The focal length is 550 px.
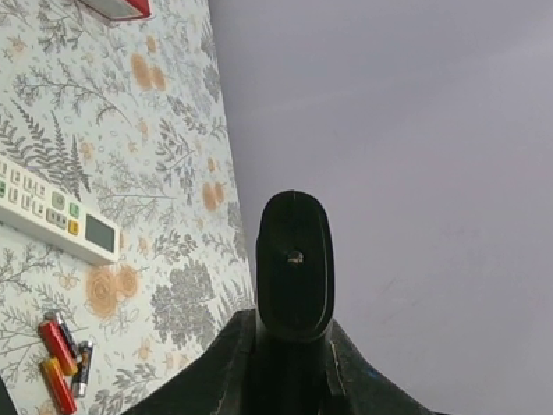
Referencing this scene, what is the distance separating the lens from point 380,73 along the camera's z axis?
2.749 ft

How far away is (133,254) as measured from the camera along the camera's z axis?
51.6cm

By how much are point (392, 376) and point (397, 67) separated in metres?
0.46

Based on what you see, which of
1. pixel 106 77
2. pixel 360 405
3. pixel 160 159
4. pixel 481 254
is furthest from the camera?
pixel 481 254

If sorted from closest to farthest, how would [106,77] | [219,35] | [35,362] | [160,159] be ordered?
1. [35,362]
2. [106,77]
3. [160,159]
4. [219,35]

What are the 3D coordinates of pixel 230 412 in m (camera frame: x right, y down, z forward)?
(-0.007, 0.031, 0.080)

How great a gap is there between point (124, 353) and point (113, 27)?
0.33 meters

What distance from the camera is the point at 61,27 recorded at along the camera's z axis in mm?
487

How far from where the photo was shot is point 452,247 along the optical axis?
779mm

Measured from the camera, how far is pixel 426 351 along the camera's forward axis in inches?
30.44

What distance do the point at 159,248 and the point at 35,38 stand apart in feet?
0.73

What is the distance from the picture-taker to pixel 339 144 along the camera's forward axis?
0.84 m

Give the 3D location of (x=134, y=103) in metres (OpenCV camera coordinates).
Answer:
(-0.146, -0.106, 0.579)

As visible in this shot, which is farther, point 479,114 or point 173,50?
point 479,114

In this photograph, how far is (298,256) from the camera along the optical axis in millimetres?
103

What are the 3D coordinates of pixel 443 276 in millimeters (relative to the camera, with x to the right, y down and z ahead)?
(242, 100, 778)

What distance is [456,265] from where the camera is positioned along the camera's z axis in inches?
30.46

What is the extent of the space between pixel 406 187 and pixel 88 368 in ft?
1.78

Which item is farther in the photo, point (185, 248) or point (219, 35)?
point (219, 35)

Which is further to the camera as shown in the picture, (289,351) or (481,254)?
(481,254)

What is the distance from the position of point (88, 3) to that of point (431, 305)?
1.887 ft

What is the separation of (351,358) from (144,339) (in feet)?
1.41

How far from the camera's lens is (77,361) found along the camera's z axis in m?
0.40
